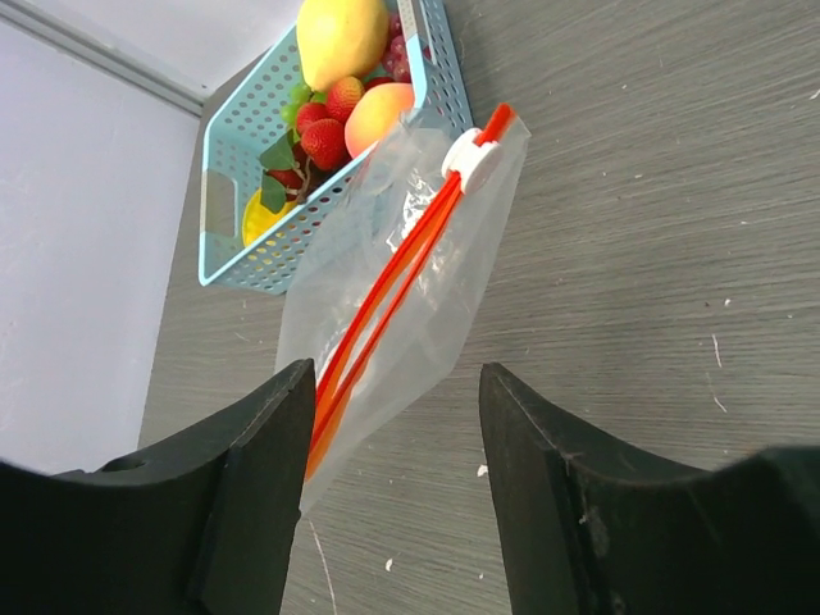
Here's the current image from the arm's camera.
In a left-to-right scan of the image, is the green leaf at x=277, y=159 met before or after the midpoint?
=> Before.
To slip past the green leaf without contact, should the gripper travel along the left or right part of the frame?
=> Right.
